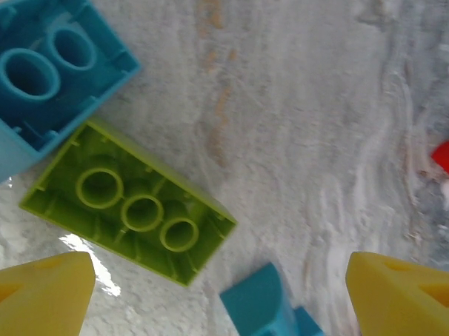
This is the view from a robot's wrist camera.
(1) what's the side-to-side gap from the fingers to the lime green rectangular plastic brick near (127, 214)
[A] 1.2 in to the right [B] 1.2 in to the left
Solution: [B] 1.2 in to the left
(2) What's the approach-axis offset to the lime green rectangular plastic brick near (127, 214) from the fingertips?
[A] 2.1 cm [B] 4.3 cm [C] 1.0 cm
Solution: [C] 1.0 cm
